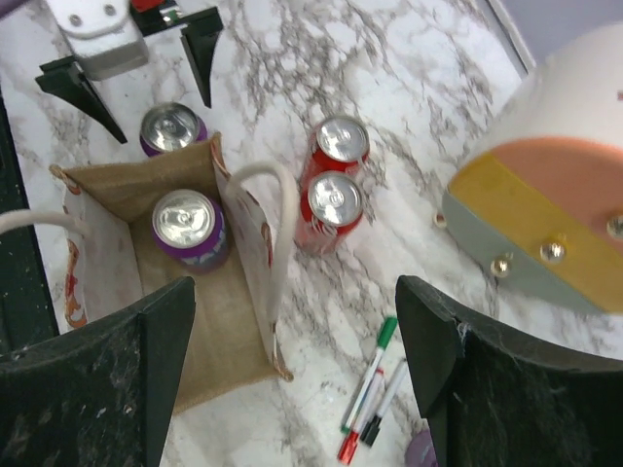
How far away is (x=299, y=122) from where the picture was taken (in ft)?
1.690

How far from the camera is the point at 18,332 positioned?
1.316 feet

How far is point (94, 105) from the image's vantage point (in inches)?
12.75

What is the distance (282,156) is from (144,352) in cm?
42.0

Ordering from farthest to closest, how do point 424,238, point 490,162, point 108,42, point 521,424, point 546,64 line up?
point 424,238 > point 546,64 > point 490,162 > point 108,42 > point 521,424

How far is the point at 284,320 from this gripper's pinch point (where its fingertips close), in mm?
306

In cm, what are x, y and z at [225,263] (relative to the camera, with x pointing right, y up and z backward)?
(-10.3, -3.3, -44.8)

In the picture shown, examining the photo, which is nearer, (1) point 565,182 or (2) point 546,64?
(1) point 565,182

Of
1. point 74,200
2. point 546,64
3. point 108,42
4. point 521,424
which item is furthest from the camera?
point 546,64

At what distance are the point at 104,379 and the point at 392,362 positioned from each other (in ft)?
1.342

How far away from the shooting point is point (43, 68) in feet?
0.996

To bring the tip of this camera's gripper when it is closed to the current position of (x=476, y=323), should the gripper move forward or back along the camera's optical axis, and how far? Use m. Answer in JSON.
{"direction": "back", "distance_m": 0.056}

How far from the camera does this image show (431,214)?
19.94 inches

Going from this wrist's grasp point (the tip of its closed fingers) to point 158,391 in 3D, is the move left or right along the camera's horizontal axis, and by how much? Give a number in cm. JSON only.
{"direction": "left", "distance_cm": 3.8}

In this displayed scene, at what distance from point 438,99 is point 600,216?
0.313 m

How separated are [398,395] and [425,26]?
53.8 cm

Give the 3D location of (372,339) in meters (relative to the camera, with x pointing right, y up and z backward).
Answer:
(0.070, -0.122, -0.452)

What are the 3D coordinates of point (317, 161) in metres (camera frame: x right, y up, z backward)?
(0.005, 0.076, -0.392)

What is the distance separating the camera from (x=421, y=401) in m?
0.119

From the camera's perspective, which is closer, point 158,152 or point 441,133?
point 158,152

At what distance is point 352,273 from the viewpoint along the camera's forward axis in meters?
0.470

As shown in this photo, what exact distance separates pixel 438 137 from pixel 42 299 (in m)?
0.531

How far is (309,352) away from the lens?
1.436ft

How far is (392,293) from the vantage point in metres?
0.470

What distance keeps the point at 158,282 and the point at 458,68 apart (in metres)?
0.524

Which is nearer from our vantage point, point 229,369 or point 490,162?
point 490,162

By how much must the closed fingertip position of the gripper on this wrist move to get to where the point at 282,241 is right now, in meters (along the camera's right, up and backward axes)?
(-0.010, 0.015, -0.067)
